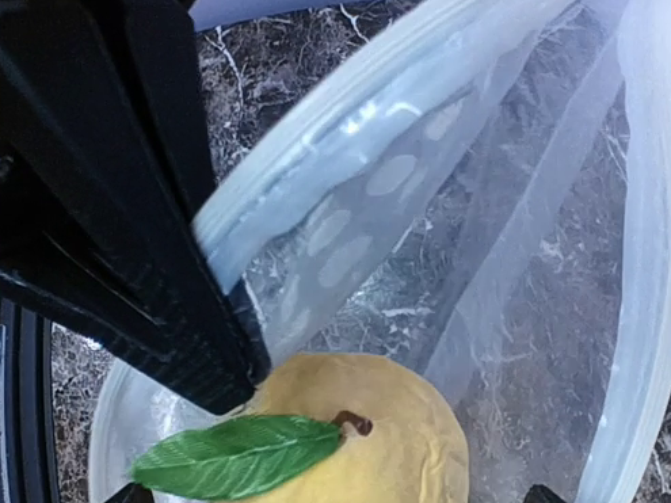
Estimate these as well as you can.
Answer this for the image: the green leaf at [251, 456] closer to the camera than point [46, 400]?
A) Yes
B) No
Answer: A
Depth-wise, the zipper strip at [362, 117] or point [587, 435]: which comes first?
A) the zipper strip at [362, 117]
B) point [587, 435]
Answer: A
Pick the farther one: point [228, 381] or point [565, 353].
A) point [228, 381]
B) point [565, 353]
Answer: B
Of point [479, 227] and point [290, 199], which has the smaller depth?
A) point [290, 199]
B) point [479, 227]
Answer: A
What's the depth of point [44, 246] in this frame?
A) 8.7 centimeters
B) 5.2 centimeters
Answer: A
Tell me how far it is between the zipper strip at [362, 117] and point [565, 353].
A) 12.5 centimeters
B) 59.3 centimeters
C) 35.3 centimeters
D) 21.0 centimeters
Answer: C
Compute the norm of the vector from point [587, 435] to the green leaf at [251, 456].
A) 33.4 centimeters
B) 51.4 centimeters
C) 121.2 centimeters
D) 78.9 centimeters
Answer: A
